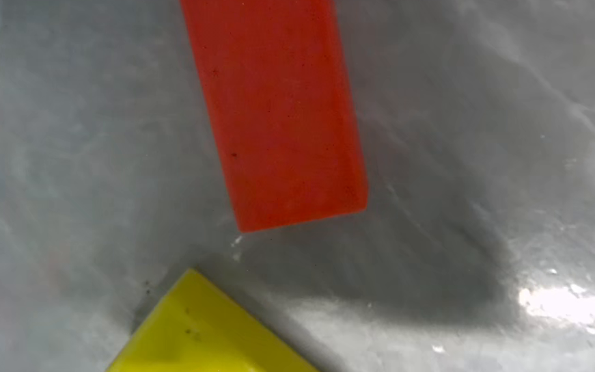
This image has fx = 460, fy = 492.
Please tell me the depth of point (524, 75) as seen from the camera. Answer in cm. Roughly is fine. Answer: Approximately 10 centimetres.
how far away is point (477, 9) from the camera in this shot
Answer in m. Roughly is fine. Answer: Approximately 0.09 metres.
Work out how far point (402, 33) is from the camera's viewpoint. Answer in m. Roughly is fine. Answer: Approximately 0.10 metres.
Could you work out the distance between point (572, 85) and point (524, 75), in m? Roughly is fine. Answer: Approximately 0.01 metres.
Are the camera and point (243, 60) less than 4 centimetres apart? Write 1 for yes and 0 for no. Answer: 0
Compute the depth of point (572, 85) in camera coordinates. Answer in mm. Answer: Approximately 95 millimetres.
